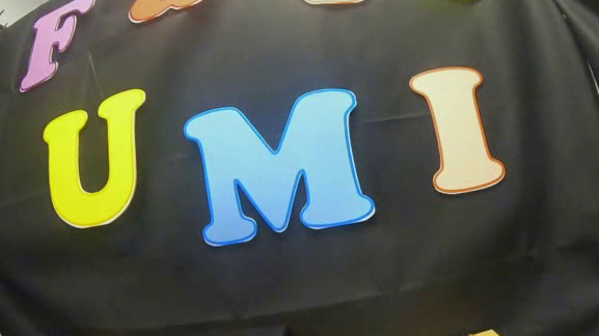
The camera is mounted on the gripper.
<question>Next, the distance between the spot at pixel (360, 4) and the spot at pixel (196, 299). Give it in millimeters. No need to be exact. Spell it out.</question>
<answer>eight hundred four millimetres</answer>
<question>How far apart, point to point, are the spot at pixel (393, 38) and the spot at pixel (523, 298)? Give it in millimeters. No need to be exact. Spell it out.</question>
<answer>seven hundred thirty millimetres</answer>
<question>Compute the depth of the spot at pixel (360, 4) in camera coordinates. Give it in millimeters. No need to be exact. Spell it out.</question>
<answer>six hundred fifty-eight millimetres</answer>
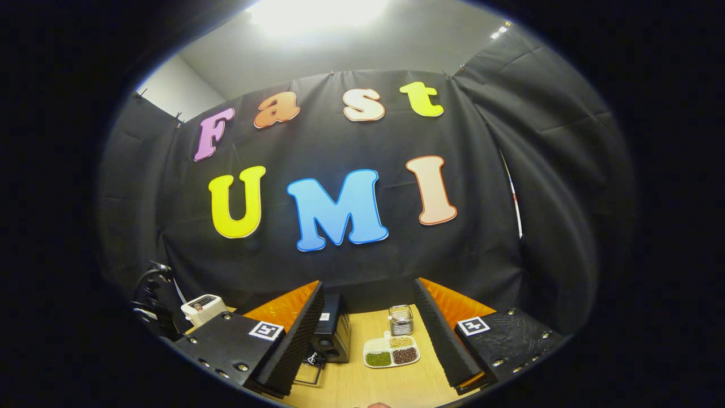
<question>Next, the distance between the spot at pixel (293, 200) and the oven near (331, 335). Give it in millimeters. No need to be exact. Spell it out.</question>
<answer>five hundred twenty-six millimetres</answer>
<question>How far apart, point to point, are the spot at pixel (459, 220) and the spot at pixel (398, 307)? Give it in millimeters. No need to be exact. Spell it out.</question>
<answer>four hundred fifty millimetres</answer>
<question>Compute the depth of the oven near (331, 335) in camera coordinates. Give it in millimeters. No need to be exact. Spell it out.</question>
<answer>three hundred twenty millimetres</answer>
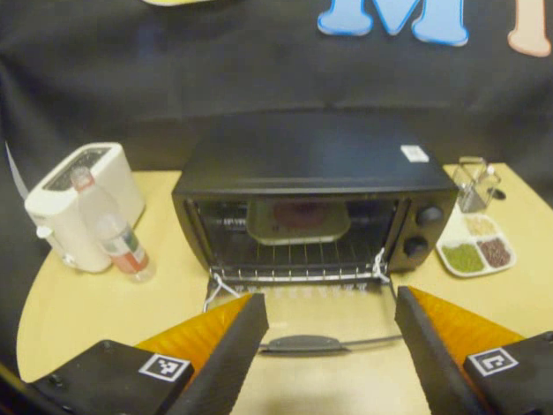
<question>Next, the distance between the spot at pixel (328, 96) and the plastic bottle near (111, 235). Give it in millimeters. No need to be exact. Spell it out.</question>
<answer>five hundred five millimetres</answer>
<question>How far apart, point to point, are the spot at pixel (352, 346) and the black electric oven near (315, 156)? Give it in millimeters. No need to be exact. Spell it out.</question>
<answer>two hundred eighty-four millimetres</answer>
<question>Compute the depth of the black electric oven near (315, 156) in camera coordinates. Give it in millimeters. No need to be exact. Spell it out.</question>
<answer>three hundred forty-one millimetres</answer>
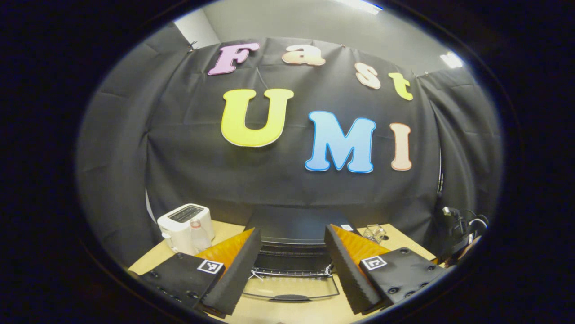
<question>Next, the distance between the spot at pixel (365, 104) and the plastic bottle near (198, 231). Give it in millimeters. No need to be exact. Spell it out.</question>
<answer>nine hundred seventeen millimetres</answer>
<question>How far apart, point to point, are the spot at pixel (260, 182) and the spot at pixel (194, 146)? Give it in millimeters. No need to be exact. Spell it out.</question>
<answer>three hundred ninety-three millimetres</answer>
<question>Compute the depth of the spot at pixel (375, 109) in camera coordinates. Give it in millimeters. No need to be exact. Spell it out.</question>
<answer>six hundred seven millimetres</answer>
